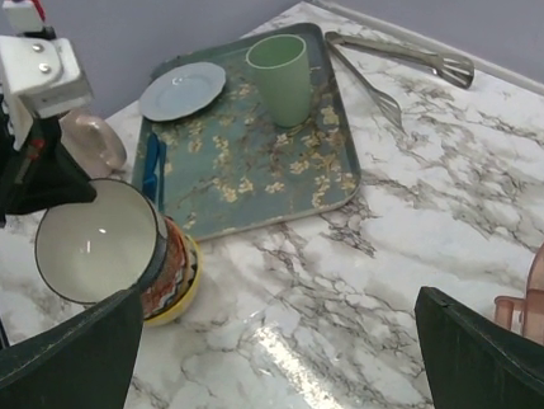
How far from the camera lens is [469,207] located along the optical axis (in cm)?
54.3

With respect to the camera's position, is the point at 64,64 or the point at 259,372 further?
the point at 259,372

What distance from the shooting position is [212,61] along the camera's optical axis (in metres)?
0.891

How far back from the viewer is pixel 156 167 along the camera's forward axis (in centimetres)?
73.0

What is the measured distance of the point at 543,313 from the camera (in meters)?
0.279

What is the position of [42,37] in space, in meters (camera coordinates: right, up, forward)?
(-0.149, 0.108, 0.335)

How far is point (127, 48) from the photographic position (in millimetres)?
887

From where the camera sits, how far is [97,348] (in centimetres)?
11.7

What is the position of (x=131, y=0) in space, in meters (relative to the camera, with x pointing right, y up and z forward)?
(-0.231, 0.335, 0.851)

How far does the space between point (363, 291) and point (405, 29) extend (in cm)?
50.8

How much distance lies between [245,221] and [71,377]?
50.9cm

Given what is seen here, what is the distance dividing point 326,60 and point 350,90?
3.47 inches

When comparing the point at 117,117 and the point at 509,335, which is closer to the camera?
the point at 509,335

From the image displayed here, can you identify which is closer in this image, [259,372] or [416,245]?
[259,372]

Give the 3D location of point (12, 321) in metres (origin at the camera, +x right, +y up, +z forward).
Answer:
(-0.316, -0.143, 0.610)

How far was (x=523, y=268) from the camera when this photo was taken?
0.475 meters

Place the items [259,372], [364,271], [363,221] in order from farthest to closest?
[363,221], [364,271], [259,372]

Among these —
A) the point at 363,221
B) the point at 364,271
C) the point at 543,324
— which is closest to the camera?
the point at 543,324

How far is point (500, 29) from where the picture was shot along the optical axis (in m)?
0.669

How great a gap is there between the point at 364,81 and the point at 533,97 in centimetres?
22.9

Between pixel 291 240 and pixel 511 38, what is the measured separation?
1.335 feet

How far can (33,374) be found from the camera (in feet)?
0.295

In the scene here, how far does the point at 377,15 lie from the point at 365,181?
1.316ft
